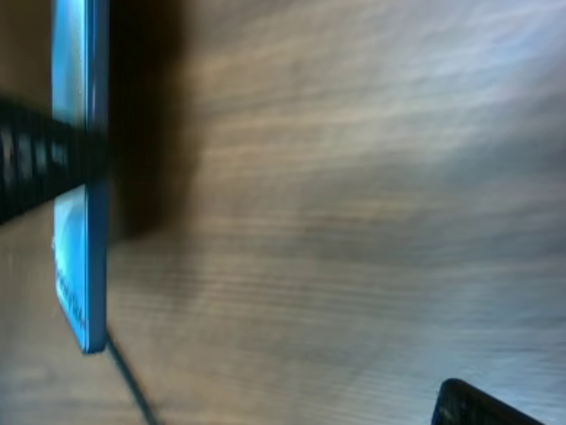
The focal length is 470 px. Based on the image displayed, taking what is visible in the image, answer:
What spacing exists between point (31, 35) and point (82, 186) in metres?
0.134

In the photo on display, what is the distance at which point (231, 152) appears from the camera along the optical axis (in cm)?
18.8

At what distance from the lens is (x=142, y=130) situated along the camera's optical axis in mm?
206

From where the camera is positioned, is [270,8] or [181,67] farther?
[181,67]

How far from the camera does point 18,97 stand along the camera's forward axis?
0.243 m

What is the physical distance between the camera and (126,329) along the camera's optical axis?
24.2cm

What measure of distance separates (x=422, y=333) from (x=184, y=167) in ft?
0.368

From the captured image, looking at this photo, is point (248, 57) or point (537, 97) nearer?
point (537, 97)

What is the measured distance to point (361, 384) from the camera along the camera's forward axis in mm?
184

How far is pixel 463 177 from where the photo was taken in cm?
15.2

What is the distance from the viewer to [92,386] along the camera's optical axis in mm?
270

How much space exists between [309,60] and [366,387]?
0.121 m

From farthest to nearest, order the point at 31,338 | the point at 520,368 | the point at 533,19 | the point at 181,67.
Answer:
1. the point at 31,338
2. the point at 181,67
3. the point at 520,368
4. the point at 533,19

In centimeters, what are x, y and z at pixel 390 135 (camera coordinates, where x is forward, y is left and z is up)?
(15.9, -3.3, 2.5)

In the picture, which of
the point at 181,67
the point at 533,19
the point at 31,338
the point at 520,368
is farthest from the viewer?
the point at 31,338

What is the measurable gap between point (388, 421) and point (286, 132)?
114 mm

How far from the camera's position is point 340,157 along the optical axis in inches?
6.62

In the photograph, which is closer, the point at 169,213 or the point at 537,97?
the point at 537,97

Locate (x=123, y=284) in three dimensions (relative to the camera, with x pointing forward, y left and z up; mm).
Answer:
(236, 83, -37)

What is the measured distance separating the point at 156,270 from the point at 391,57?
138mm

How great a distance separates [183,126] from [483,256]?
121 mm

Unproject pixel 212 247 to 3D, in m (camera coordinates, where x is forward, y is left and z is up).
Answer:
(0.203, 0.031, -0.015)

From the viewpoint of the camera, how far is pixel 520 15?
0.137m
